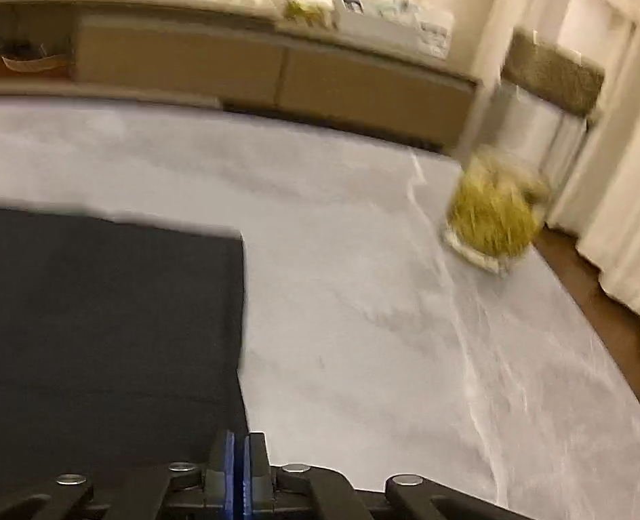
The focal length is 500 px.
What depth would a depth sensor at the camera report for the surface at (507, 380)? approx. 25.0 cm
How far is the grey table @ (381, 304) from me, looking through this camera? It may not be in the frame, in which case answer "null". approx. 27.3 cm
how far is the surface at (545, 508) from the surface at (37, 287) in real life approx. 25.1 cm
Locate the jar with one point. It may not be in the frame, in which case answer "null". (496, 216)
